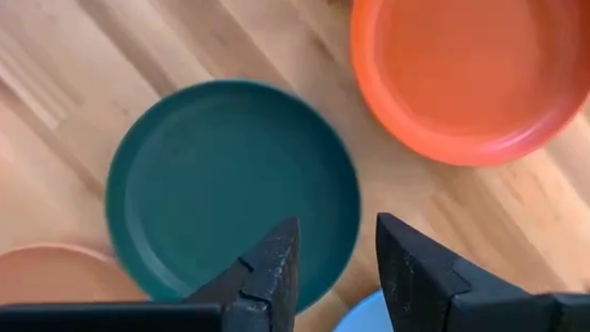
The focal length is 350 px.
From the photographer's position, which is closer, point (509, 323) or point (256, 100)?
point (509, 323)

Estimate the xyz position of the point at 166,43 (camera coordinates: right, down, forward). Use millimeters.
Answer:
(-105, -101, 288)

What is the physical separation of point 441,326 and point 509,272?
0.306m

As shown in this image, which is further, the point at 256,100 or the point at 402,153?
the point at 402,153

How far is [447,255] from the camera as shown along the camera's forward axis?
0.246ft

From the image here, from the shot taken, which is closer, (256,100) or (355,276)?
(256,100)

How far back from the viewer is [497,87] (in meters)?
0.281

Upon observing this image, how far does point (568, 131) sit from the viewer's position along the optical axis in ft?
0.969

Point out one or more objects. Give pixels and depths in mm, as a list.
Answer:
- terracotta red plate (483, 63): 280 mm
- dark teal plate (229, 185): 290 mm

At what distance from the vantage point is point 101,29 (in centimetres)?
28.7

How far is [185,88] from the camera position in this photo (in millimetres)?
263

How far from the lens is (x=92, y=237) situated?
0.305 metres

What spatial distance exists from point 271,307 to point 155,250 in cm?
26.2

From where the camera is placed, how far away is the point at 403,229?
9.1 centimetres

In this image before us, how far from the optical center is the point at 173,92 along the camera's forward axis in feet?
0.959

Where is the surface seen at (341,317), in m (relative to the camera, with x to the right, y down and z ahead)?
(0.043, 0.138, 0.312)

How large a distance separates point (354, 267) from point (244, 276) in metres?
0.260

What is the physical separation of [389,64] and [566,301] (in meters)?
0.264
